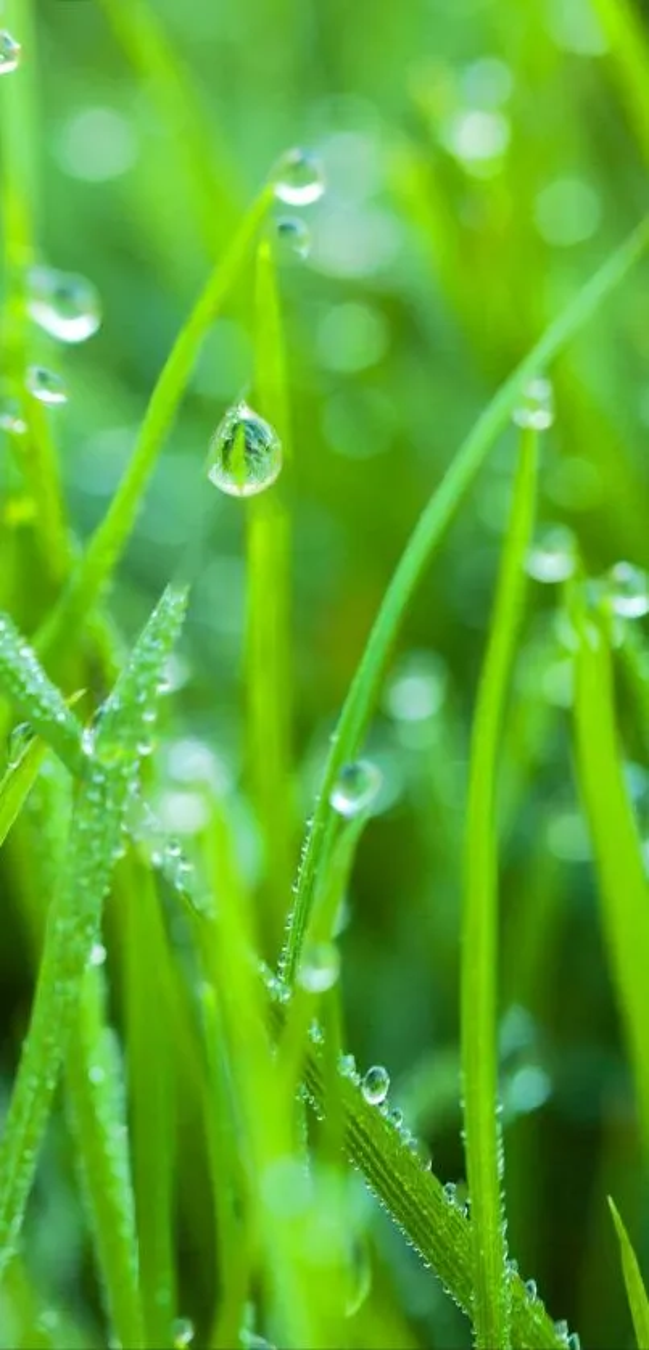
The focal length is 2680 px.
1. What gripper opening do I need for the wet grass blade located at x=271, y=612?
0.2 centimetres
